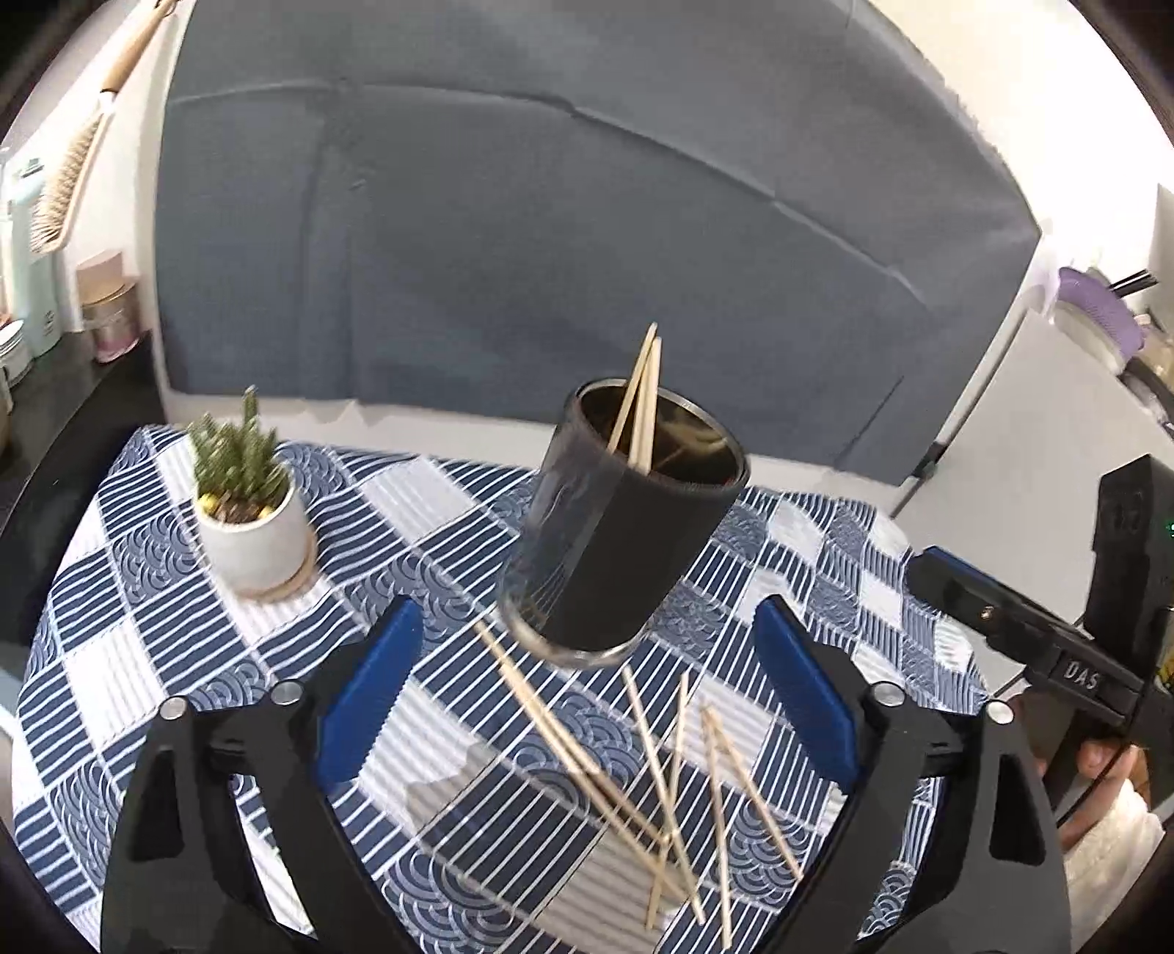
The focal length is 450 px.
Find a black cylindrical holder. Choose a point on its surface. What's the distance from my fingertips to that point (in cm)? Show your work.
Where the fingertips would meet: pixel (584, 596), depth ≈ 13.1 cm
Black cylindrical holder: pixel (609, 538), depth ≈ 22.4 cm
Forward = object depth - fingertip depth = 22.4 - 13.1 = 9.3 cm
Right of the fingertips ≈ 1.2 cm
Down from the fingertips ≈ -0.5 cm
Distance = √(forward² + right² + down²) = √(9.3² + 1.2² + (-0.5)²) = 9.4 cm
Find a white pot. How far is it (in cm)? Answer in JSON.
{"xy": [254, 558], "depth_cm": 21.2}
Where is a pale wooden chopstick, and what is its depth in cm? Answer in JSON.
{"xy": [711, 717], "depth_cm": 28.4}
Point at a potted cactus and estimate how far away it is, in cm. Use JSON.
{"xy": [250, 514], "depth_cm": 20.7}
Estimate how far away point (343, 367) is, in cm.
38.4
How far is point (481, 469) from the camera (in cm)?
40.8
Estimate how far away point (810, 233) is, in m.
0.38
